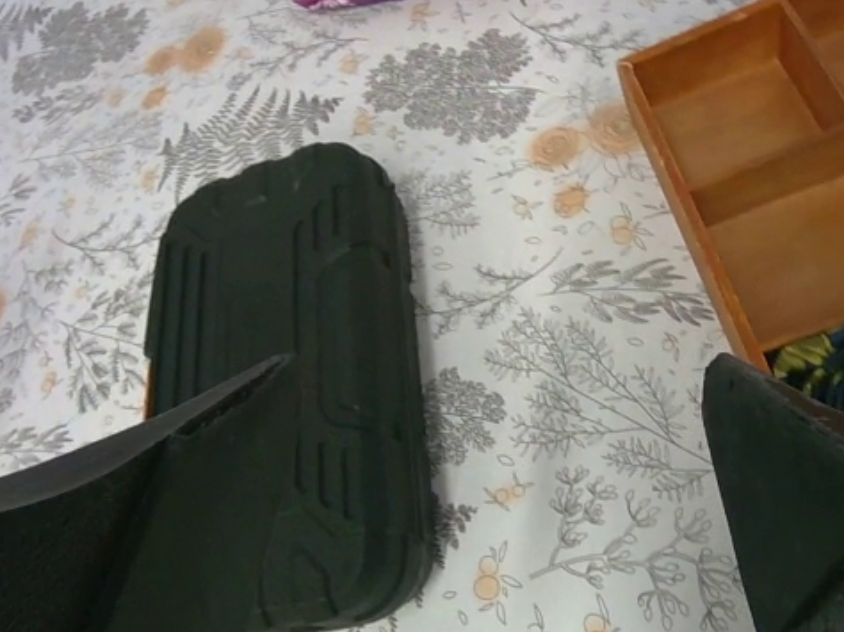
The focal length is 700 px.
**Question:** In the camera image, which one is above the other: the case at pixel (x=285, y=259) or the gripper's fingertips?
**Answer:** The case at pixel (x=285, y=259)

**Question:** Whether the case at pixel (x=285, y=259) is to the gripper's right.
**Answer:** No

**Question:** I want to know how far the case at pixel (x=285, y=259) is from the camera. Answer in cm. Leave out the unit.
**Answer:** 36.4

